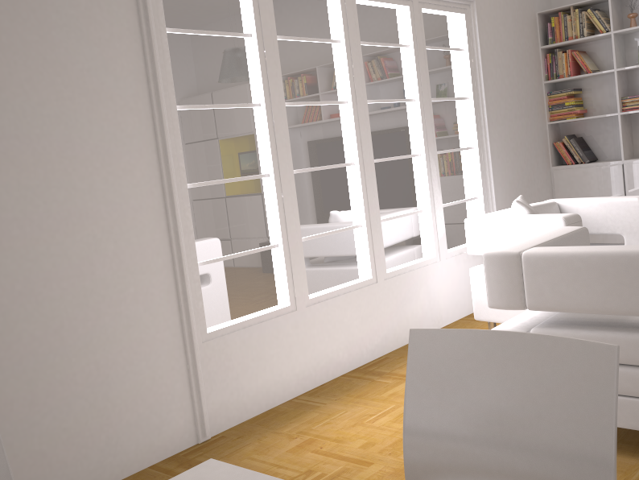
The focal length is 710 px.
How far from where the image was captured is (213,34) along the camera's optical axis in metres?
3.81

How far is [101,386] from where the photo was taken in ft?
10.6

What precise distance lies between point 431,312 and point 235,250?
6.37 feet

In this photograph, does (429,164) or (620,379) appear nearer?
(620,379)

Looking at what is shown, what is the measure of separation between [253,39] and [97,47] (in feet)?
3.44

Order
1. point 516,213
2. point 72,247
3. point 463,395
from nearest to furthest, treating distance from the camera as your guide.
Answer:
point 463,395 → point 72,247 → point 516,213

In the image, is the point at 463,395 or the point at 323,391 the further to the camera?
the point at 323,391

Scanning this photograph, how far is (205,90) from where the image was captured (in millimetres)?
3770

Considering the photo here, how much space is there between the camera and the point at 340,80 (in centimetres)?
461

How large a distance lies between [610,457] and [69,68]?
106 inches

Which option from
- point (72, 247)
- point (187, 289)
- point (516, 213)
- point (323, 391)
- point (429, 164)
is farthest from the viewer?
point (429, 164)

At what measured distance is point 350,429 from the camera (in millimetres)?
3587

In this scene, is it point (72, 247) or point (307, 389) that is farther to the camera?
point (307, 389)

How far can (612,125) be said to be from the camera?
674 cm

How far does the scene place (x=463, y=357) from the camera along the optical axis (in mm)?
1611

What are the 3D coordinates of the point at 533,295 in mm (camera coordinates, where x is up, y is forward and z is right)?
(-235, 3085, 917)

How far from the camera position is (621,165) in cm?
646

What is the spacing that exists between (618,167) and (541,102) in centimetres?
92

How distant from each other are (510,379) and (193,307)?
2337 millimetres

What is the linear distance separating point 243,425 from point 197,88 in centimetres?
180

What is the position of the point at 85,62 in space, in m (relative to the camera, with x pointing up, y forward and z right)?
(0.80, 3.18, -1.06)

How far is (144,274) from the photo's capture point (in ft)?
11.2

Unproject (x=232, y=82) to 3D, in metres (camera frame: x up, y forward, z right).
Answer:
(0.87, 3.92, -0.48)
